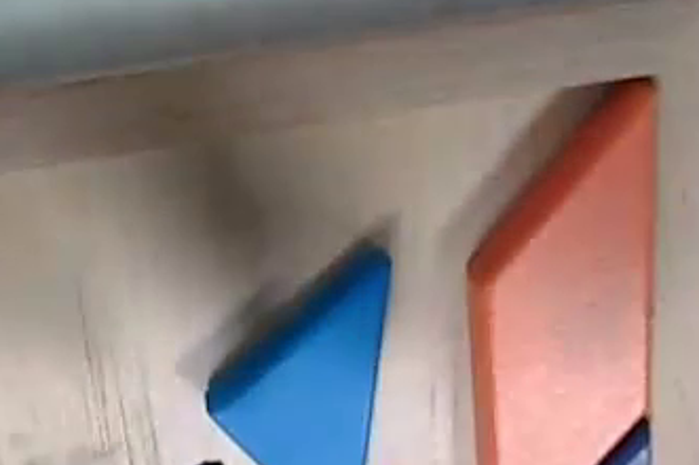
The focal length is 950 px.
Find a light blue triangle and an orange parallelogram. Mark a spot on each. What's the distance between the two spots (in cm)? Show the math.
Light blue triangle: pixel (313, 396), depth ≈ 14.5 cm
Orange parallelogram: pixel (558, 320), depth ≈ 14.3 cm
Difference in the image plane ≈ 3.8 cm
Depth difference = 14.5 - 14.3 = 0.2 cm
Total distance = sqrt(difference in the image plane^2 + depth difference^2) = sqrt(3.8^2 + 0.2^2) = 3.8 cm
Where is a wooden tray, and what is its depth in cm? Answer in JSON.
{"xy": [220, 87], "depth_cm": 12.7}
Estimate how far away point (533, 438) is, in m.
0.15
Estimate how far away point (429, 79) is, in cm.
12.9
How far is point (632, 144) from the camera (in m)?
0.13
